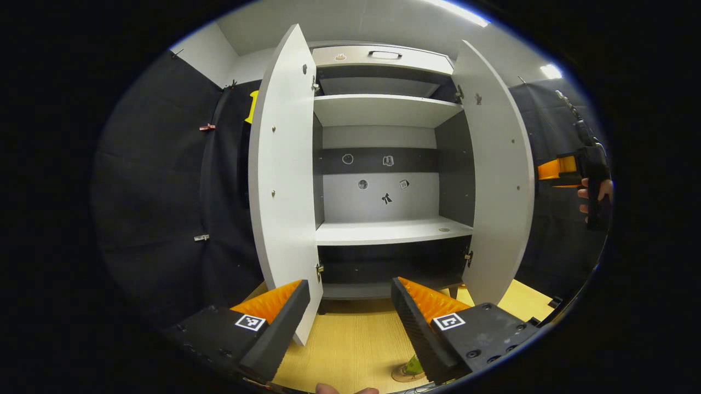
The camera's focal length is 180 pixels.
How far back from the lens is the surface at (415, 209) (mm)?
704 mm

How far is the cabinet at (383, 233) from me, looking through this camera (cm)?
49.0 cm

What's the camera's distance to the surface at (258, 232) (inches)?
7.0 in

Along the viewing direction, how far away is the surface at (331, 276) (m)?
0.565 m

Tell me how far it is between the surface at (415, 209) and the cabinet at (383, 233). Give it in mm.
287 mm

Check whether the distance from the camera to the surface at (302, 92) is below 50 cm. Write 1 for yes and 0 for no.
1

